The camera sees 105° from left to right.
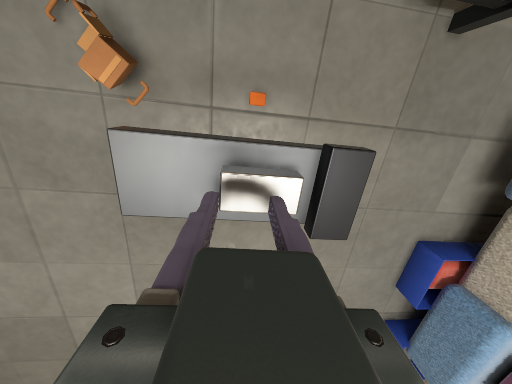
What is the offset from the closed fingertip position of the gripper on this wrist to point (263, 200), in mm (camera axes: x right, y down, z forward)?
(17, -2, 0)

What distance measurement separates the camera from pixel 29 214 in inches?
43.04

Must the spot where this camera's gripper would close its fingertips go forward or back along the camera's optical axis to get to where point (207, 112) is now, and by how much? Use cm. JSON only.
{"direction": "forward", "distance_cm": 80.6}

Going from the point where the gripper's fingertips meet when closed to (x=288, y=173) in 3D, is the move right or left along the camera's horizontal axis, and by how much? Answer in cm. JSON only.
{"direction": "right", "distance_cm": 3.8}

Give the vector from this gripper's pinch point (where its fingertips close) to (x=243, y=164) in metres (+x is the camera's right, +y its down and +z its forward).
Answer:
(-0.001, -0.034, 0.009)

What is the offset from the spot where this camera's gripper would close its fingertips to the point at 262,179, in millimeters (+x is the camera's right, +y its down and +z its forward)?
(15, -19, -8)

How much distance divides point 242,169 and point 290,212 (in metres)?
0.057

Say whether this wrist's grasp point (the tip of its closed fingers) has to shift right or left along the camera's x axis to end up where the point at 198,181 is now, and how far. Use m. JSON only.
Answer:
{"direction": "left", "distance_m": 0.042}

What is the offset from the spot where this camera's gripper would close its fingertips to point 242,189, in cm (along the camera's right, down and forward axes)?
(-0.1, -1.1, -0.6)

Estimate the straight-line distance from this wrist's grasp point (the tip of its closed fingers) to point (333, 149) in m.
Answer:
0.085

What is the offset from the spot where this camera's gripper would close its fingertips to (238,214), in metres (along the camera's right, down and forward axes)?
(-0.007, 0.013, 0.028)

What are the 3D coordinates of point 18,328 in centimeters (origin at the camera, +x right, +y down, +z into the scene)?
(-170.4, 97.9, 141.0)

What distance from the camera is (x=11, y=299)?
130.6cm

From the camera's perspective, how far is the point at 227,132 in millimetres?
1019

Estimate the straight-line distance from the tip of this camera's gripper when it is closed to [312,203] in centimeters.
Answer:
6.8

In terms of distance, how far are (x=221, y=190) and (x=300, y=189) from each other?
0.066 metres

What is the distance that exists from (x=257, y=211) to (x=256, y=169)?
37 millimetres

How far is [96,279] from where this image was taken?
1305 millimetres

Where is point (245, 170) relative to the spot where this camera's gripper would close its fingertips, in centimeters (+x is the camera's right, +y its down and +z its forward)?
(0.1, -2.7, -0.3)

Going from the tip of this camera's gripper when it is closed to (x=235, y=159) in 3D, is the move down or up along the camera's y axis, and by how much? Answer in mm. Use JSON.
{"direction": "up", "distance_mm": 38}
